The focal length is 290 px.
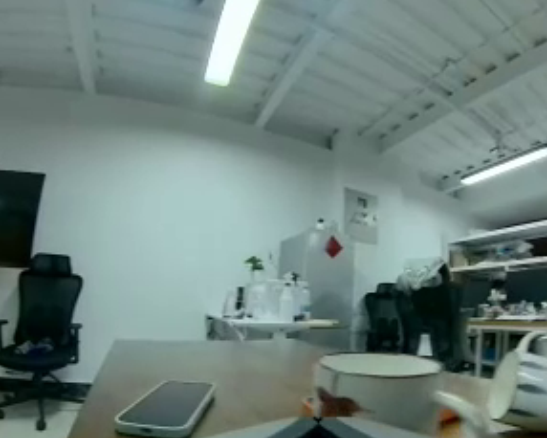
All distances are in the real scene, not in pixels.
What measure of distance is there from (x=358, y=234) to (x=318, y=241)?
0.926 m

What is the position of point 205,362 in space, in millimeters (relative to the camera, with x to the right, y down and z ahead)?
(-152, 300, 563)

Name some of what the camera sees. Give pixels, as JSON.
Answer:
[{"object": "upright cup", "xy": [377, 389]}]

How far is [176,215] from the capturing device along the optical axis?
2.652m

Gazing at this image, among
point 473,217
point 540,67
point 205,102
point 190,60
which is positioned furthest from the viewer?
point 473,217

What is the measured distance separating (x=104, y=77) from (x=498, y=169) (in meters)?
4.442

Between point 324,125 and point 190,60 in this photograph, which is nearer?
point 190,60

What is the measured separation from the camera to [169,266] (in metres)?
2.498

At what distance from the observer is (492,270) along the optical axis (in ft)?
11.388

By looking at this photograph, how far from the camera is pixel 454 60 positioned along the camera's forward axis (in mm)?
2188

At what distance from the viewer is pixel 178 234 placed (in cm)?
260.7

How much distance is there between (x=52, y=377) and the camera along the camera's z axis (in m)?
1.857

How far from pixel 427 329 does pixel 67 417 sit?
260.3 centimetres

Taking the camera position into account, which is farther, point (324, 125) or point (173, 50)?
point (324, 125)

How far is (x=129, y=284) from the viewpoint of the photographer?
7.653 ft

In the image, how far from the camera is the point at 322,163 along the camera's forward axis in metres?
3.431

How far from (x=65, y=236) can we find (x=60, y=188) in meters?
0.433

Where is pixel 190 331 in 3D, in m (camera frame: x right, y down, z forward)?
(-0.758, 0.973, 2.401)
